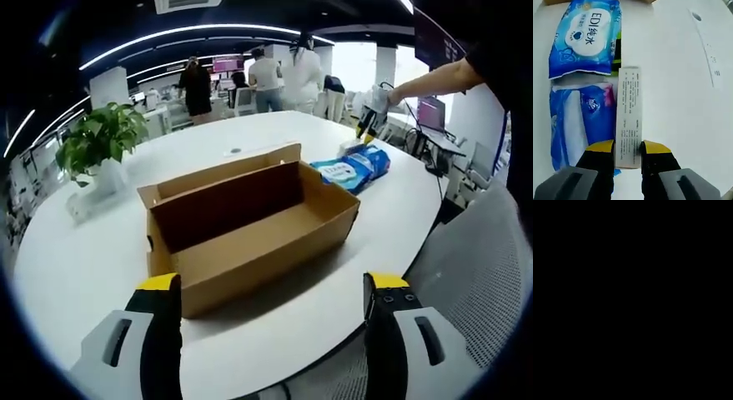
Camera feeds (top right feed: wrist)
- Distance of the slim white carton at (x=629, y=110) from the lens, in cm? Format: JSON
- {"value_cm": 12.8}
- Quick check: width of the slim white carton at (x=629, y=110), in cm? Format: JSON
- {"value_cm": 2.7}
